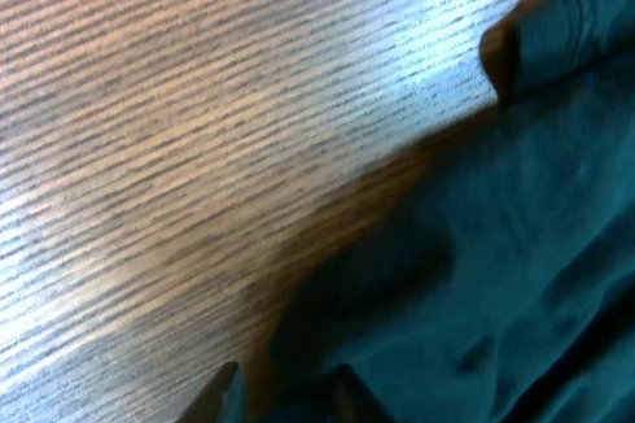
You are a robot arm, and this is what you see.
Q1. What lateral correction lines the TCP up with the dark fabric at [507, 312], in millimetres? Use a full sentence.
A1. The lateral shift required before the jaws line up with the dark fabric at [507, 312] is 68 mm to the right.

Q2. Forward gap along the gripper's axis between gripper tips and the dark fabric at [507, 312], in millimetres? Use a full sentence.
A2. The along-axis distance from the fingertips to the dark fabric at [507, 312] works out to 36 mm.

